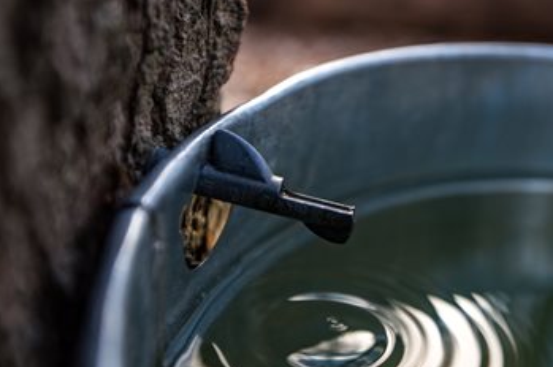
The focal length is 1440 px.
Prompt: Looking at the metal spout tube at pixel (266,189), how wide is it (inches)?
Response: Just about 0.5in.

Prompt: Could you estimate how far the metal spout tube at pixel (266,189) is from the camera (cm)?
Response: It's about 50.7cm away.

